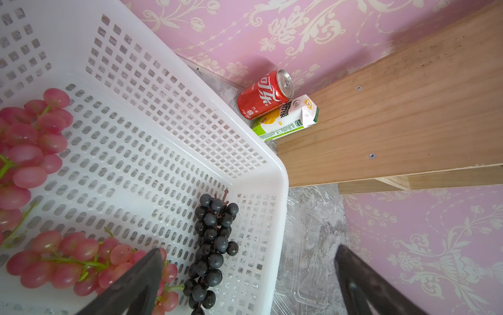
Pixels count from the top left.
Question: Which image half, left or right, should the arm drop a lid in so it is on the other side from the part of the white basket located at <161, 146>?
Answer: right

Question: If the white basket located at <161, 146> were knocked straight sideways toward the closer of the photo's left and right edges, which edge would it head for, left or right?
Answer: left

